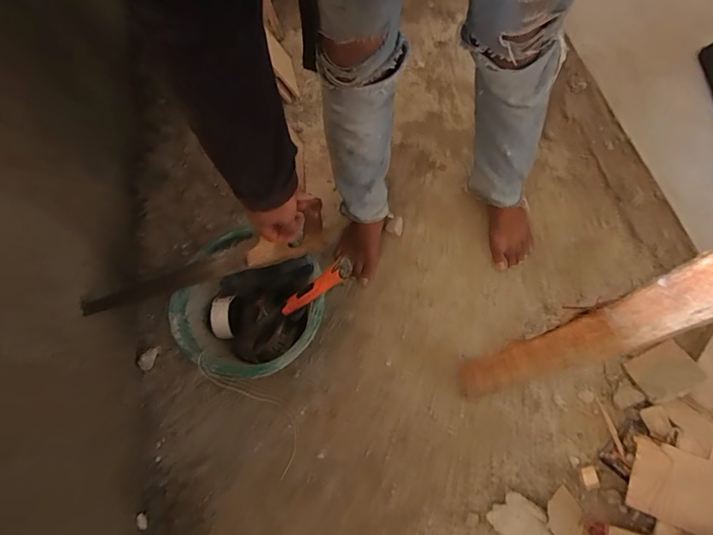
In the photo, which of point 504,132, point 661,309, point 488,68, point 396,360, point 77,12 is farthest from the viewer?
point 77,12

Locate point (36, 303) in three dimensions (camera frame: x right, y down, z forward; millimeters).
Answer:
(-498, 56, 652)

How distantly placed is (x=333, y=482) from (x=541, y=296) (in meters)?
0.57

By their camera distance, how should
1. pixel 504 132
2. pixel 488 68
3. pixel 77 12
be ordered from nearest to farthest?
pixel 488 68, pixel 504 132, pixel 77 12

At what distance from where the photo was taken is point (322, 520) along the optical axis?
0.76 m

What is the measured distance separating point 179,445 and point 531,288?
0.79 metres

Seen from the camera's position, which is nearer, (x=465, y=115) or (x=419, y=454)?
(x=419, y=454)

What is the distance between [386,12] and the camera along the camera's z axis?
1.707 feet

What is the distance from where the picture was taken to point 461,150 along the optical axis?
1.03m

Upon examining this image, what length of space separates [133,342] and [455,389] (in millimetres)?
668

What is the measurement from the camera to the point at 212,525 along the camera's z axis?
76.7 centimetres

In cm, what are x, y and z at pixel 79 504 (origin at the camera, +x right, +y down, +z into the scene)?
(-45.0, 38.5, 68.1)

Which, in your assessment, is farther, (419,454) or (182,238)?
(182,238)

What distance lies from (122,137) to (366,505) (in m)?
0.98

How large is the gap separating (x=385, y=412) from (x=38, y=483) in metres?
0.57

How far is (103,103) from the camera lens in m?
0.97

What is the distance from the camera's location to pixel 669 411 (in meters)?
0.78

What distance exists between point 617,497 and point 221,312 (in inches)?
31.13

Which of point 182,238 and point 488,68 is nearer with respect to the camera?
point 488,68

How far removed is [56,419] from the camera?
2.172ft

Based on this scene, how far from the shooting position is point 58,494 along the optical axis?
654mm

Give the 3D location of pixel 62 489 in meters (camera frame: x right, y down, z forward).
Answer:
(-0.464, 0.351, 0.661)

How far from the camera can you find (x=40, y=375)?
0.64m
